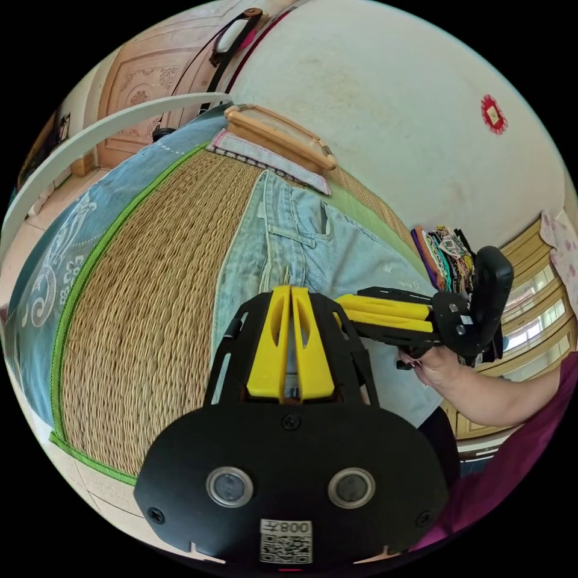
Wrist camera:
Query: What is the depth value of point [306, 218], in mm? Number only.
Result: 368
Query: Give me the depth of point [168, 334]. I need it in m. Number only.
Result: 0.166
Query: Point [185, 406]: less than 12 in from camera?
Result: Yes.
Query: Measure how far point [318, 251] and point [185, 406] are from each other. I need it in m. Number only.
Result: 0.345
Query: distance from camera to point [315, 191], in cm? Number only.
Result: 50.7
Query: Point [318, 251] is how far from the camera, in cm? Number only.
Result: 34.9
